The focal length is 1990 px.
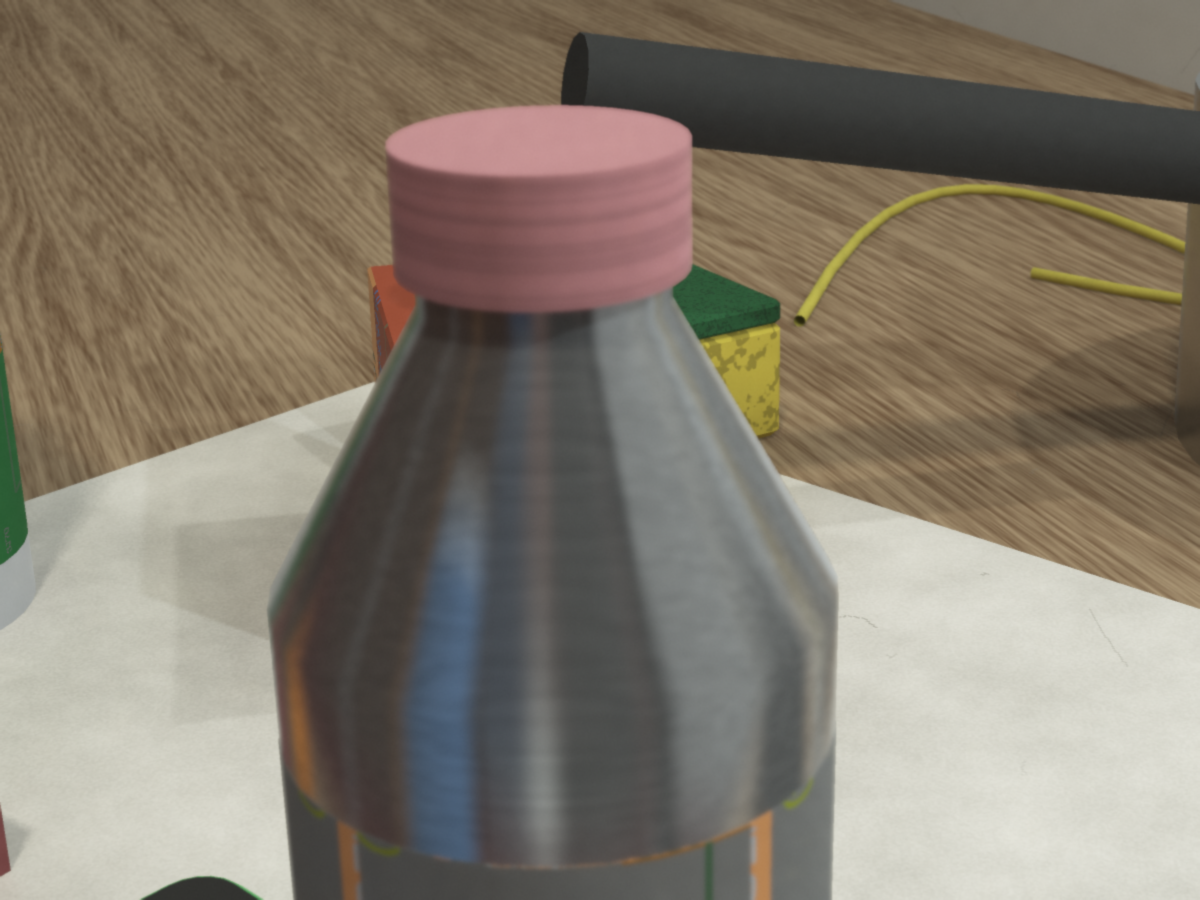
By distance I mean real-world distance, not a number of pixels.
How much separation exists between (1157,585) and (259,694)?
205mm

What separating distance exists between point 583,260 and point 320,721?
0.05 metres

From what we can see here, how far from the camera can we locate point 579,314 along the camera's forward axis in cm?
19.0

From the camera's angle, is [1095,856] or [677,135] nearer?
[677,135]

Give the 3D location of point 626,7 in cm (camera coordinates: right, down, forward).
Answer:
(1.6, -26.8, 120.8)

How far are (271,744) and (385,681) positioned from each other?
21.9 centimetres

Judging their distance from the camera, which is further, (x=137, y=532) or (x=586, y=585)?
(x=137, y=532)

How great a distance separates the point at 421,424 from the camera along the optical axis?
0.634 feet

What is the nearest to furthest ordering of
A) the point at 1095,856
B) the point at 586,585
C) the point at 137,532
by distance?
the point at 586,585
the point at 1095,856
the point at 137,532

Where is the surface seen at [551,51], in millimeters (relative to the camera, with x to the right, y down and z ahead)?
(-26, -216, 1082)

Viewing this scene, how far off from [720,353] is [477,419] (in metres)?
0.34

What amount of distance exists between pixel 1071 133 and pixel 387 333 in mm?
164

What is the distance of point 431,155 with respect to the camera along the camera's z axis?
0.19m

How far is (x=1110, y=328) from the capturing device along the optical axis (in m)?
0.63

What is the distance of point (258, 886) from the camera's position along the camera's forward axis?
0.35 metres

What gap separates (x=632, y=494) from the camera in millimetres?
190

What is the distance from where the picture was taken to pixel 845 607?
1.482 ft

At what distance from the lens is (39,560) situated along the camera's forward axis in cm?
48.5

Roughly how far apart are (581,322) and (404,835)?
5.3cm

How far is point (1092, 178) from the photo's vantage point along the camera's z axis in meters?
0.47

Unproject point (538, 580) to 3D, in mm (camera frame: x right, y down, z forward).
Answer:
(-6, 12, 187)

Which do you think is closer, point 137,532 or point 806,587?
point 806,587

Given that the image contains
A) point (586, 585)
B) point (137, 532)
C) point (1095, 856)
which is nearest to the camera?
point (586, 585)
